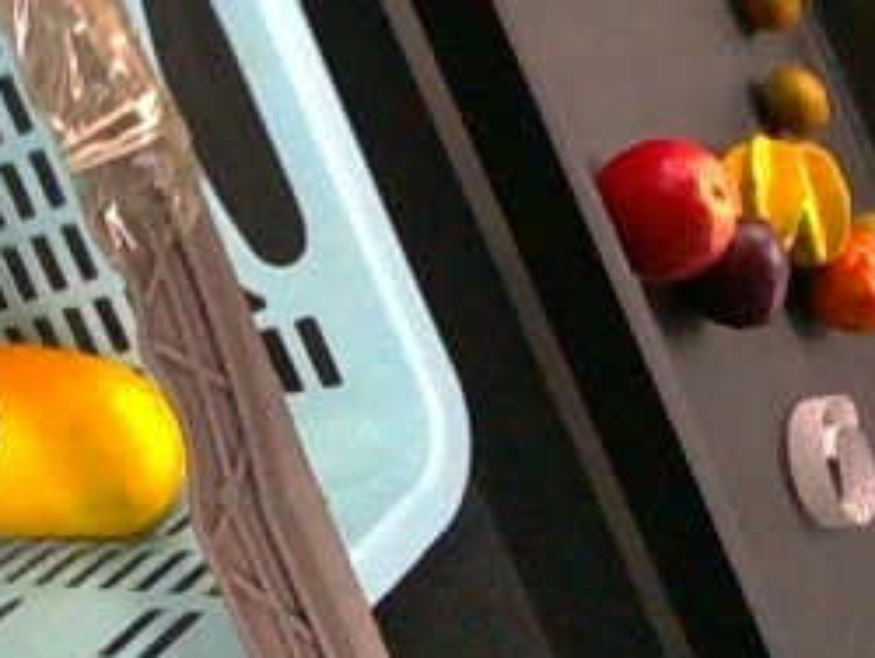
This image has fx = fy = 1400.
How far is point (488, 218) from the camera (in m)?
0.76
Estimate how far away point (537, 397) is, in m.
0.76
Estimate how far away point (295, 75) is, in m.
0.46
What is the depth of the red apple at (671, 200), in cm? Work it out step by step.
Real span ≈ 9.7 cm
Edges: (647, 143), (701, 272)
Apparent span = √((701 − 647)² + (272 − 143)²) = 140 px
Depth = focal length × real span / apparent span = 1400 × 9.7 / 140 = 97.0 cm
